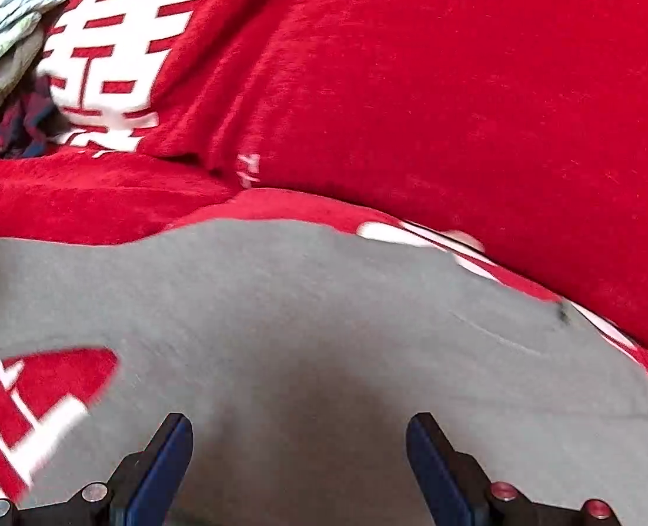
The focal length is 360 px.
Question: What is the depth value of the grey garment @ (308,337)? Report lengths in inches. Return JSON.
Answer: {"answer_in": 8.1}

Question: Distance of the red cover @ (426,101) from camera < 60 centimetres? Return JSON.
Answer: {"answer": true}

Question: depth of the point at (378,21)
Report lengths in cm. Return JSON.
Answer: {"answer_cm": 27.0}

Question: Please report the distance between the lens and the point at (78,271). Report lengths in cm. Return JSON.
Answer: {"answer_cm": 23.1}

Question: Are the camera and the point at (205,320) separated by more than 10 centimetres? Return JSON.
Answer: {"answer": true}

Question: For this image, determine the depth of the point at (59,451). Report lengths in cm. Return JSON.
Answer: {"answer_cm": 11.9}

